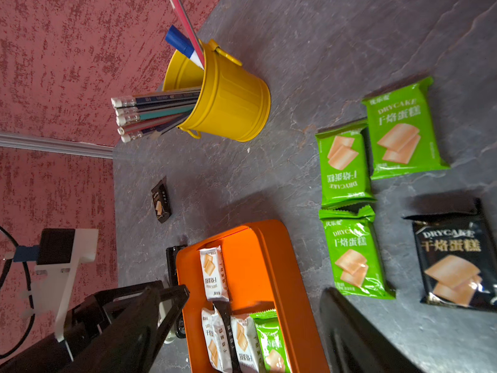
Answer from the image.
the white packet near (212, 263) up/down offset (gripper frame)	down 0.17 m
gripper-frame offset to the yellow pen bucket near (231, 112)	left 0.01 m; up 0.05 m; forward 0.20 m
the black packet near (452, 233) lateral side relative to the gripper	right
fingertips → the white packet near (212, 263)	0.26 m
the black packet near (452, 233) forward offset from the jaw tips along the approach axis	0.06 m
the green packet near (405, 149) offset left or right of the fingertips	right 0.14 m
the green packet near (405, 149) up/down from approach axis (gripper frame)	up 0.03 m
